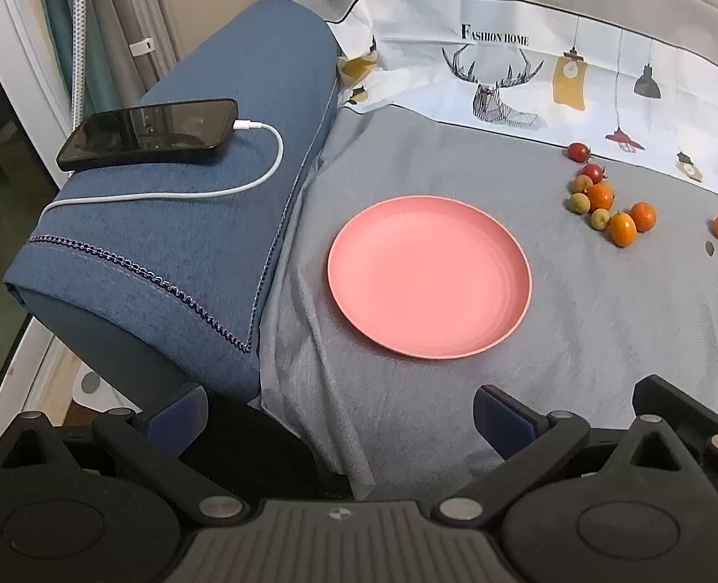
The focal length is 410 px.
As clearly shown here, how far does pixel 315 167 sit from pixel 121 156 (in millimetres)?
265

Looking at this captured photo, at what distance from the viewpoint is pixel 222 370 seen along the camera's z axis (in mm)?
285

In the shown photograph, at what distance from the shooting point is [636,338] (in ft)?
1.18

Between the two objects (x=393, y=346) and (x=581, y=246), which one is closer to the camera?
(x=393, y=346)

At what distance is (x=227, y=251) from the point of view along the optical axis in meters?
0.30

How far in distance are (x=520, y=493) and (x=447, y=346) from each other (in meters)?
0.30

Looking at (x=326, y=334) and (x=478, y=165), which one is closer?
(x=326, y=334)

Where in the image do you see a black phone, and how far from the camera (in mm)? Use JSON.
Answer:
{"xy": [148, 133], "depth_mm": 291}

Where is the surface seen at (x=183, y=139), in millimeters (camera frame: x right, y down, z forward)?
(-139, -121, 288)

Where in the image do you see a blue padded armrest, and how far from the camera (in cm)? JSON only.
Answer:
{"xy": [200, 229], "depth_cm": 27.7}

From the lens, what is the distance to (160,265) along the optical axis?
9.79 inches

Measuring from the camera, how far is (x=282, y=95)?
1.338 feet

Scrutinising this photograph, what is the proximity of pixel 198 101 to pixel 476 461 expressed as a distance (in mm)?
391

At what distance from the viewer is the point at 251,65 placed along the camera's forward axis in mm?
407

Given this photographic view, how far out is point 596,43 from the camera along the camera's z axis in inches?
21.40

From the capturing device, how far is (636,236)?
1.455ft

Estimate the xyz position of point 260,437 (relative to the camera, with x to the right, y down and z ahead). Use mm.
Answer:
(-79, 119, 310)

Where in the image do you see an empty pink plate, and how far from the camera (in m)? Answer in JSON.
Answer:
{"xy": [430, 279], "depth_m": 0.402}

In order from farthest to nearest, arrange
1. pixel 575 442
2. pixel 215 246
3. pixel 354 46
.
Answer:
pixel 354 46, pixel 215 246, pixel 575 442

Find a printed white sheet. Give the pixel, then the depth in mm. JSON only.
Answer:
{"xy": [575, 75], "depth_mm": 591}

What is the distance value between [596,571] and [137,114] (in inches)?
16.03
